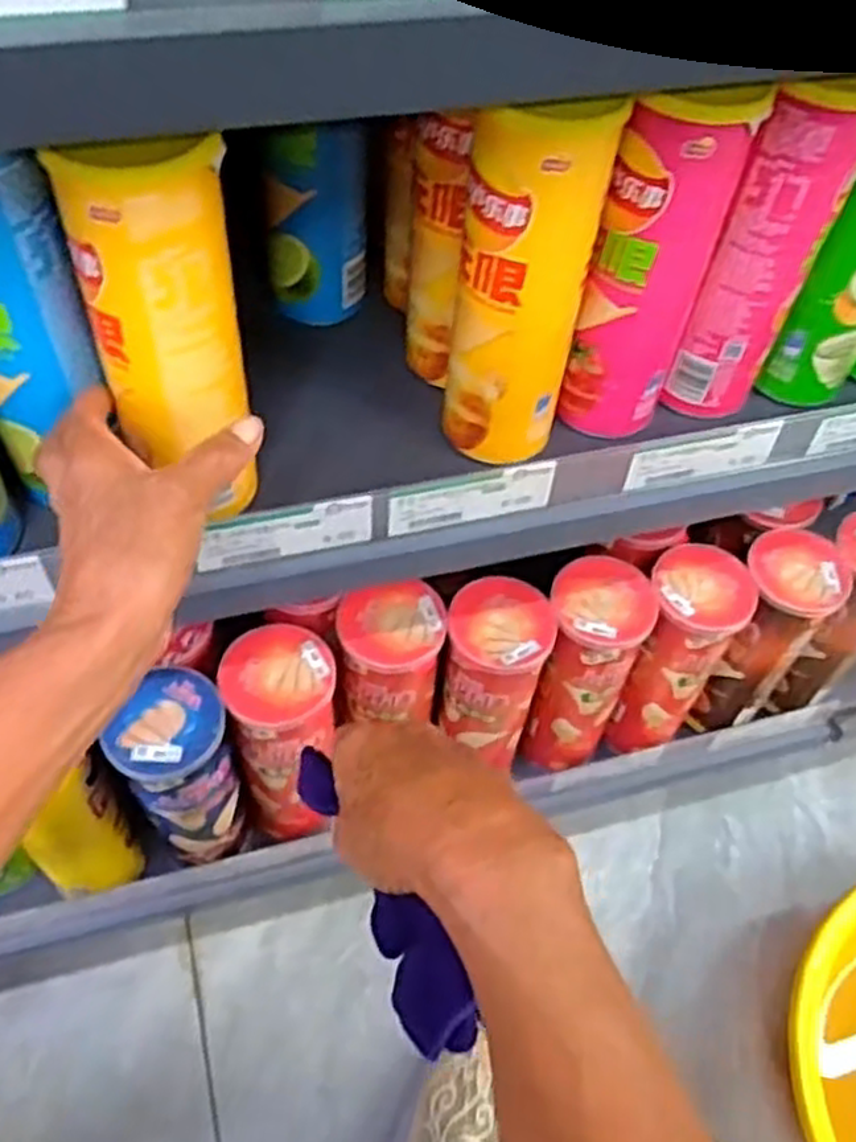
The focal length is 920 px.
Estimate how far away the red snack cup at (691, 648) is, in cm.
69.2
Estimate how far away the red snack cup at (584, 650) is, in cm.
68.1
